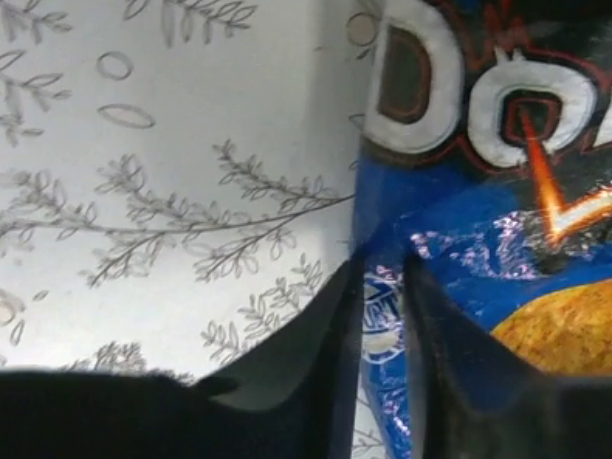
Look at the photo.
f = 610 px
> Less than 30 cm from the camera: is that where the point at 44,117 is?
Yes.
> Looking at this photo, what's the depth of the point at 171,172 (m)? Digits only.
0.147
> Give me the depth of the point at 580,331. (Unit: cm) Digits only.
14.7
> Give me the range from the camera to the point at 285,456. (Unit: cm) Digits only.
5.3
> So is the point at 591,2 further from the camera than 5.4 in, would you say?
No.
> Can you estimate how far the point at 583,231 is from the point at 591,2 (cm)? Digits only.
4.8
